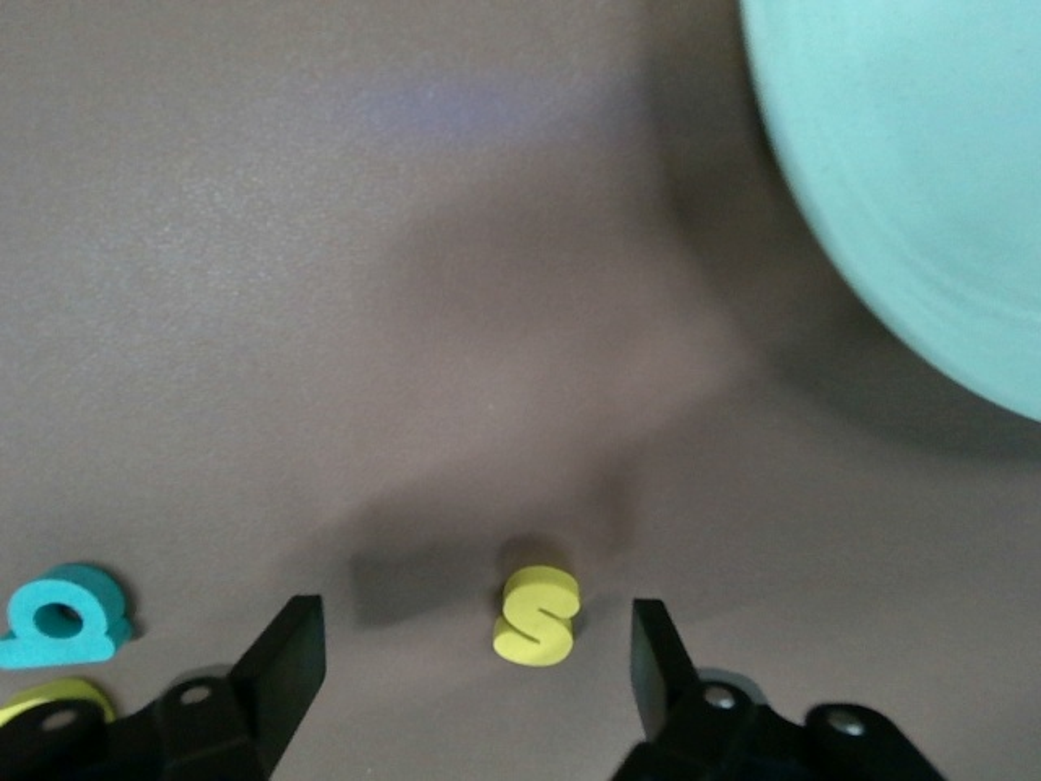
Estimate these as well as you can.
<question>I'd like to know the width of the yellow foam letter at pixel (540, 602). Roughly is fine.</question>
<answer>2 cm</answer>
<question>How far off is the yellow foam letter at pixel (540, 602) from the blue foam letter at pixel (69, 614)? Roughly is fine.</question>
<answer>12 cm</answer>
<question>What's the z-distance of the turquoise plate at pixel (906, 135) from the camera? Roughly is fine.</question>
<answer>13 cm</answer>
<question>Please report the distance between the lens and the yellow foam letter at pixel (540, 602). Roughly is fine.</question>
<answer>16 cm</answer>
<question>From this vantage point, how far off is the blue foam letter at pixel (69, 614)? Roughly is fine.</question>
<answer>16 cm</answer>
